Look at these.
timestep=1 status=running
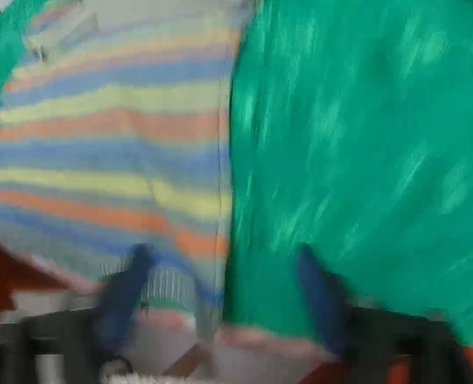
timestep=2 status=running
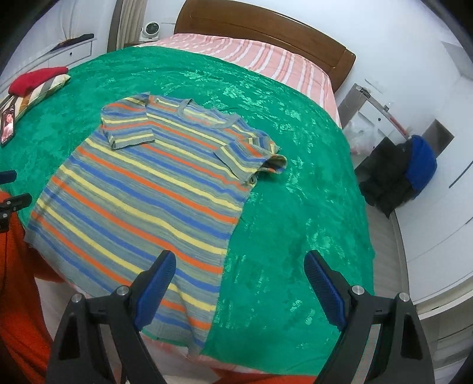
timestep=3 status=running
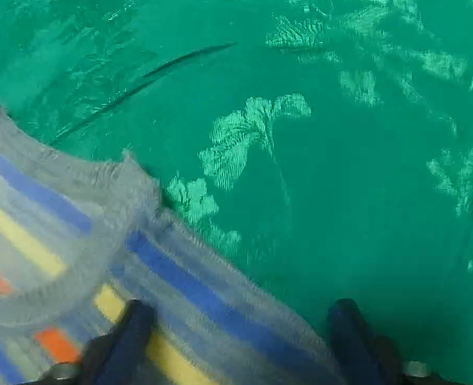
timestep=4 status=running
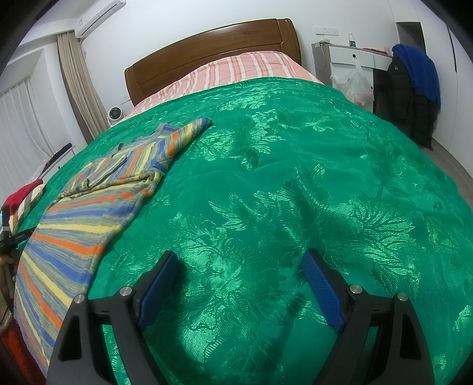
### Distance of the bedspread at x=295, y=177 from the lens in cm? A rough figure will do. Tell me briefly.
About 14 cm from the camera.

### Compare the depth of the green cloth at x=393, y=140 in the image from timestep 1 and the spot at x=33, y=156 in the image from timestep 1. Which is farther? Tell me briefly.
the spot at x=33, y=156 in the image from timestep 1

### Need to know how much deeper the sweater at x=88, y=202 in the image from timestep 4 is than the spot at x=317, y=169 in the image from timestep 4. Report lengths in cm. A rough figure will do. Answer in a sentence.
Depth difference is 6 cm.

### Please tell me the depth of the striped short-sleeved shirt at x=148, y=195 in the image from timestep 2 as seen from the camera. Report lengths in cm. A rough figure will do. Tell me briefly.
27 cm.

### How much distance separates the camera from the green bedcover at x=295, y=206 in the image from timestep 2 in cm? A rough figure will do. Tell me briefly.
Depth: 37 cm.

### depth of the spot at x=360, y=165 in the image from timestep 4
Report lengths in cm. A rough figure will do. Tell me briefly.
Maybe 13 cm.

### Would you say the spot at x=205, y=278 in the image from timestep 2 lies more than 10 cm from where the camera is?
yes

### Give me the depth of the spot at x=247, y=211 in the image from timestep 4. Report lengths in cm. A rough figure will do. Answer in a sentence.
Its depth is about 13 cm.

